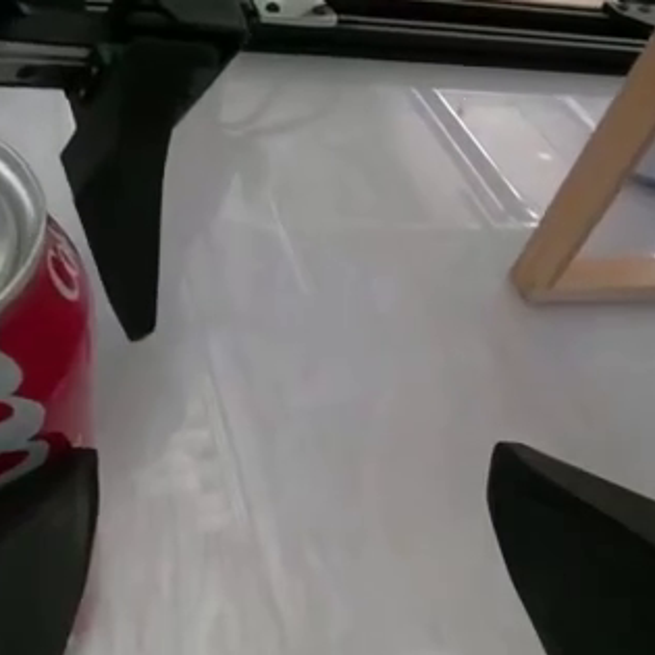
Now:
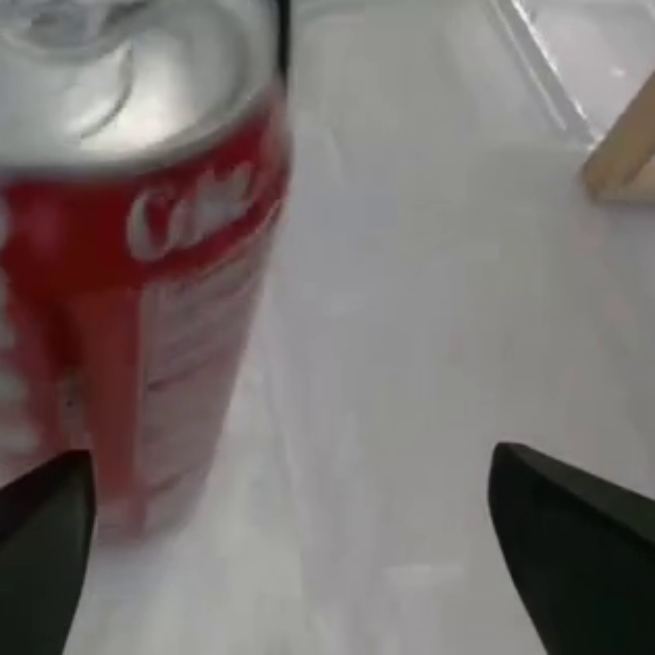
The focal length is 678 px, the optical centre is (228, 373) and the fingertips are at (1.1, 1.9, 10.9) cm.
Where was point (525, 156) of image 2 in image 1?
[463, 247]
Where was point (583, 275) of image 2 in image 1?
[526, 371]
